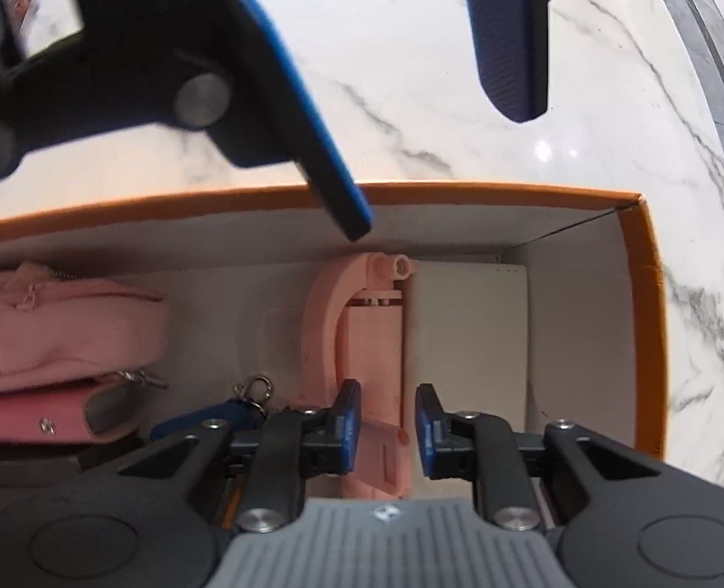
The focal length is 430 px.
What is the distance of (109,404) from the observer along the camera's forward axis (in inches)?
5.67

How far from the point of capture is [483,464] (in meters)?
0.072

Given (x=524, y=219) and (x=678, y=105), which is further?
(x=678, y=105)

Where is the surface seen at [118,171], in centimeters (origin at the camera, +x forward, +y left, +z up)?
(21.3, 14.0, 6.9)

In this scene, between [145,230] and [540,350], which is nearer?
[145,230]

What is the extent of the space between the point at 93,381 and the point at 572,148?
301 mm

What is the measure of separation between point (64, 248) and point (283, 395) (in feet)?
0.427

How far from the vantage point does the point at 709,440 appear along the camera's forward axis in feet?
0.876

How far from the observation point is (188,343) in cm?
21.3

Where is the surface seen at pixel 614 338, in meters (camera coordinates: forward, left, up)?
(0.149, -0.099, -0.018)

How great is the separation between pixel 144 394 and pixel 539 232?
208 millimetres

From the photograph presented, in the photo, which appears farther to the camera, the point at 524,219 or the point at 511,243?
the point at 511,243

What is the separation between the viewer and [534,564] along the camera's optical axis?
44 millimetres

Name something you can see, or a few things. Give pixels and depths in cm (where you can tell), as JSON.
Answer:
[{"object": "white card box", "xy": [468, 340], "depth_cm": 21.2}, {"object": "blue key pouch", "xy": [204, 415]}, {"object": "pink folding holder", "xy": [365, 357], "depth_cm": 16.4}, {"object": "dark box", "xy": [18, 474]}, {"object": "orange box", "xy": [645, 305], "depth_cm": 13.3}]

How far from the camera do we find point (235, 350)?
217 mm

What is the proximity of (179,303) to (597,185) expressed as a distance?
27.1 cm

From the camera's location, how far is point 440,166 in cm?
24.2

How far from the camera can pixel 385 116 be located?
240mm
